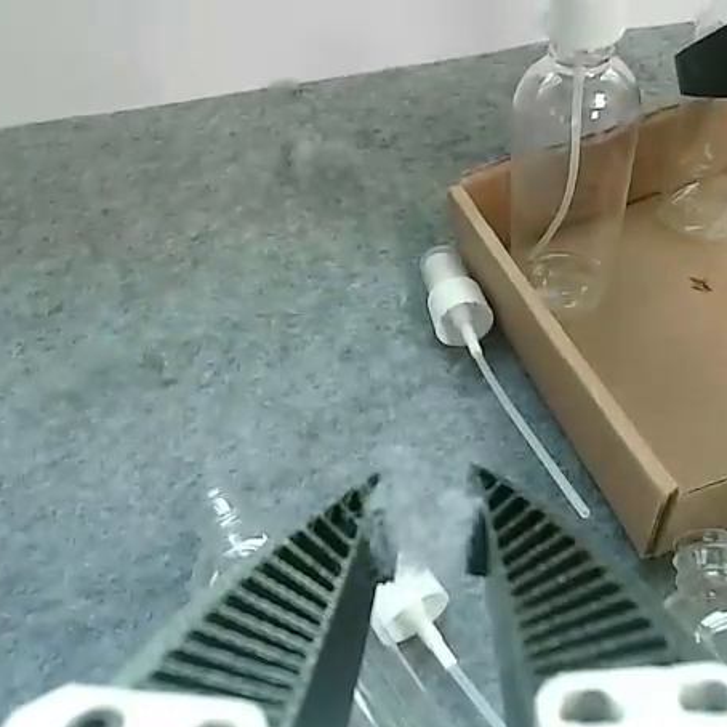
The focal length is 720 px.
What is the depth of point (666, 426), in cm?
25.3
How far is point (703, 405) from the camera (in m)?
0.257
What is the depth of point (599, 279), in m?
0.279
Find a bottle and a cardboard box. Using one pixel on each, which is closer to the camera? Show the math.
Bottle: at (575, 120), depth ≈ 22.8 cm
Cardboard box: at (721, 399), depth ≈ 25.8 cm
Depths: 22.8 < 25.8
Closer: bottle
